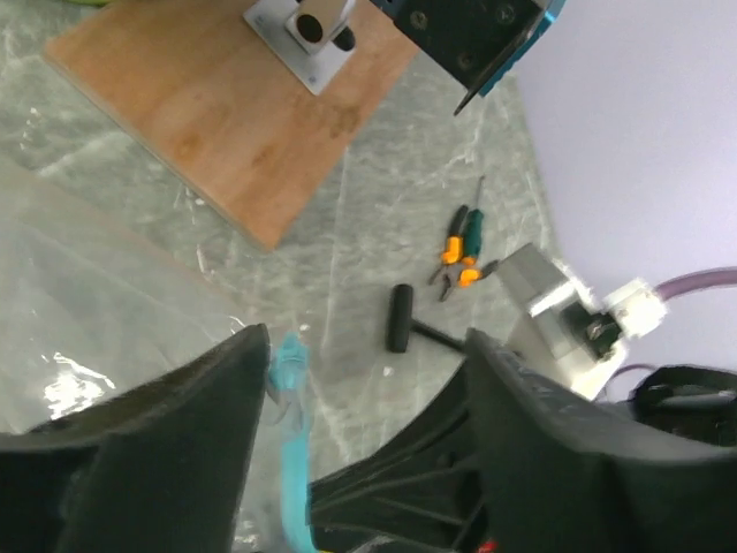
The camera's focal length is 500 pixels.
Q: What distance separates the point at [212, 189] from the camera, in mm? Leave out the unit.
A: 421
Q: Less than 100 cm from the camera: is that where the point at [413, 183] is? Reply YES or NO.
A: YES
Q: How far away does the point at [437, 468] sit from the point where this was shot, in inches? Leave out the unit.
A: 9.3
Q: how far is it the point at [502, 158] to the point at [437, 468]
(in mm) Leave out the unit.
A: 604
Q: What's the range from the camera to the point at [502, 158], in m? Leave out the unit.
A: 0.748
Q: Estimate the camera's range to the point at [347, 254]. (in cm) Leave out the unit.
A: 51.3
